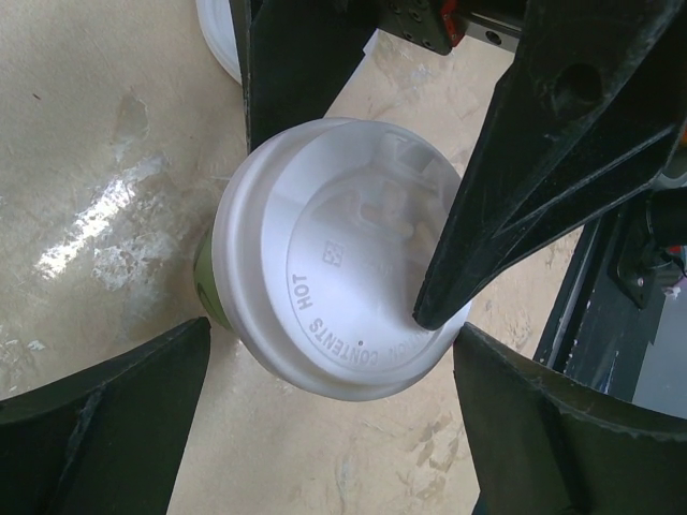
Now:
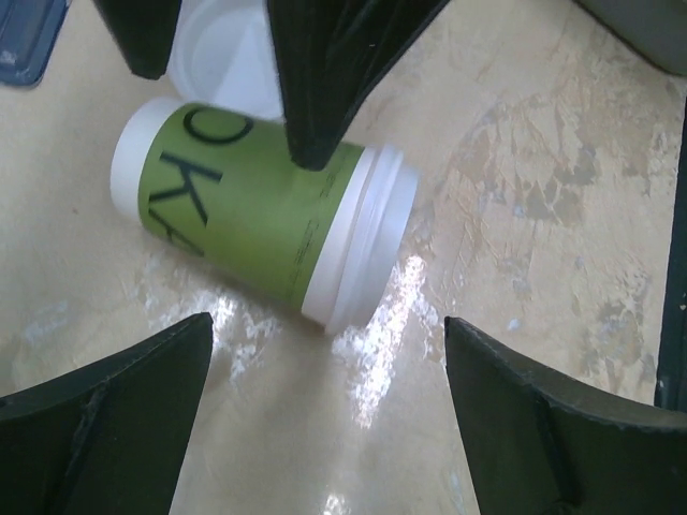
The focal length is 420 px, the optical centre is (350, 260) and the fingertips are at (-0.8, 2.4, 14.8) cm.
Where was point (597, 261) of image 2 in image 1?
[501, 308]
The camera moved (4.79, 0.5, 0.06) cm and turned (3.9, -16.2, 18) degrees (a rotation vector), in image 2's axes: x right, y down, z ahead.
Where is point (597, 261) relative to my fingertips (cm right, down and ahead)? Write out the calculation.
In image 1: (501, 308)
Lens distortion: small
Corrected for the turn = (501, 308) rotated by (-3.9, 16.2, -18) degrees = (669, 269)
Parallax in x = 669 − 597 = 72 px
Pixels from centre = 669 − 350 = 319 px
Depth = (focal length × move right − pixels from centre × move ahead) / parallax = (420 × 4.79 − 319 × 0.06) / 72 = (2011.8 − 19.14) / 72 = 1992.66 / 72 = 27.7 cm
Right of the camera ≈ 16.5 cm
Down from the camera ≈ 0.0 cm
Offset = (right, down, depth) − fingertips = (16.5, 0.0, 27.7) − (-0.8, 2.4, 14.8) = (17.3, -2.4, 12.9) cm
Between the fingers? no
